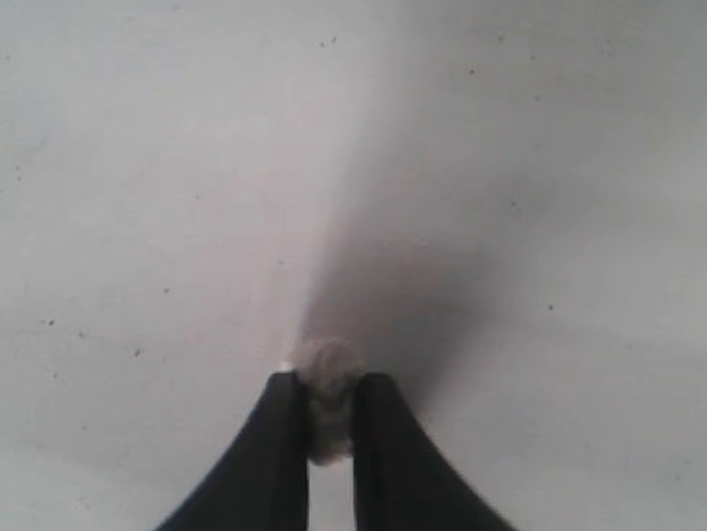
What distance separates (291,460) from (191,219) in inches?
2.70

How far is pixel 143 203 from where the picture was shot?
146 mm

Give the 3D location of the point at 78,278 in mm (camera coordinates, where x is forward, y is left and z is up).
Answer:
(145, 57, -3)

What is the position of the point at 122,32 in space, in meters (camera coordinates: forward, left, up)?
(0.153, 0.051, 0.051)

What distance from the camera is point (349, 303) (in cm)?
13.8

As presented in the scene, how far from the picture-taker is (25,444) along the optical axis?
0.141 metres

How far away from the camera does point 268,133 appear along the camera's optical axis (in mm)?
145

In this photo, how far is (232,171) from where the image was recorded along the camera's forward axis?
0.476 ft

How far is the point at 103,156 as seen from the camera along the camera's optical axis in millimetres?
149

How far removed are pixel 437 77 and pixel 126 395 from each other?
0.089 m

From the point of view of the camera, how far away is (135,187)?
0.483 ft

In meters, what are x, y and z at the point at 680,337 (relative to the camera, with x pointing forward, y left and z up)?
(0.129, -0.057, -0.013)

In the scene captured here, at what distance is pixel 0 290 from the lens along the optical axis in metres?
0.147

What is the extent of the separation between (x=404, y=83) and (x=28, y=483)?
10.9cm

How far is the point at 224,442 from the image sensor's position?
0.136 m

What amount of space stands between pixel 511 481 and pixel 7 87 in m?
0.132

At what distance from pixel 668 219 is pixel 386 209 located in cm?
5.1
